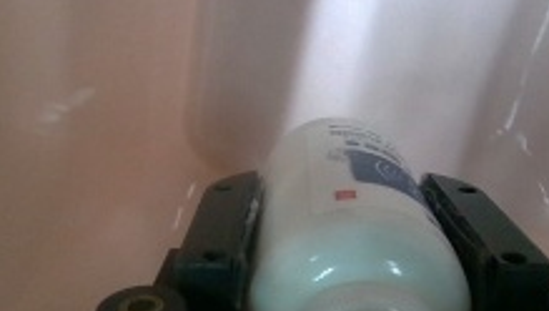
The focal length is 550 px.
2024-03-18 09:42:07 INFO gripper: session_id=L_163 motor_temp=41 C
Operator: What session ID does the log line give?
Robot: L_163
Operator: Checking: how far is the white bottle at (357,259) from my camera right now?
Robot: It's 7.1 cm away.
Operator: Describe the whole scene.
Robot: A pale, rounded bottle or container with printing on its side sits between two black gripper jaws. Behind it is a smooth, shiny surface in pinkish and whitish tones, with soft shadows and bright reflections. The picture is a little blurry.
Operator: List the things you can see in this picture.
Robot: Black gripper jaws, a white bottle-like container, a shiny pinkish surface
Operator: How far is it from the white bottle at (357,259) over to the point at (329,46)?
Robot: ~11.1 cm
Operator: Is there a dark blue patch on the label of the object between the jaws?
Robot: Yes, the label has a dark blue patch on it.
